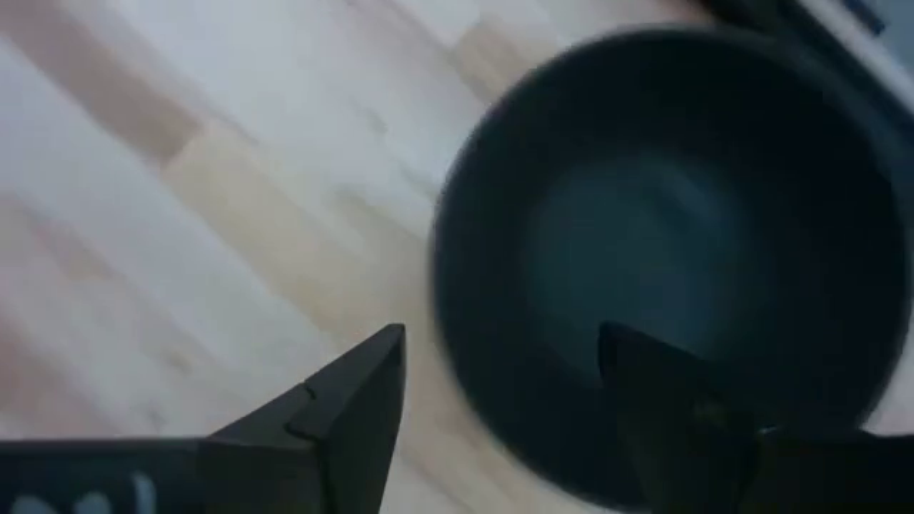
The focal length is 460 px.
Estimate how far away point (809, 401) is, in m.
0.16
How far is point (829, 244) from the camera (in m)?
0.16
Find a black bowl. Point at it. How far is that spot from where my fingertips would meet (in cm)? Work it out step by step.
Where the fingertips would meet: pixel (504, 338), depth ≈ 10.9 cm
Black bowl: pixel (667, 200), depth ≈ 18.6 cm
Ahead = object depth - fingertip depth = 18.6 - 10.9 = 7.7 cm
Right of the fingertips ≈ 7.3 cm
Down from the fingertips ≈ -4.2 cm
Total distance = sqrt(ahead^2 + right^2 + down^2) = sqrt(7.7^2 + 7.3^2 + (-4.2)^2) = 11.4 cm
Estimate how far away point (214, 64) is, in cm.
20.5
